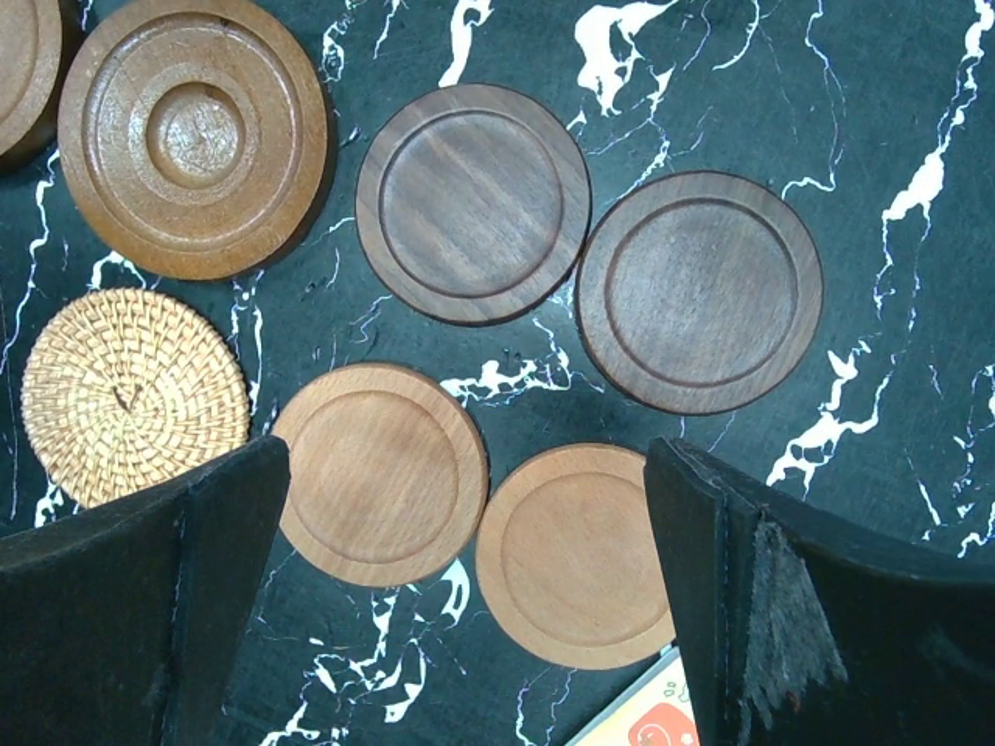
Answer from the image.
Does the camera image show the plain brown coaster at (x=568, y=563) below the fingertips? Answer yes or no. Yes
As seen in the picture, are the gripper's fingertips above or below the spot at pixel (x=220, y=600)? Above
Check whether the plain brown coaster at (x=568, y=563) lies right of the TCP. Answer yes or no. Yes
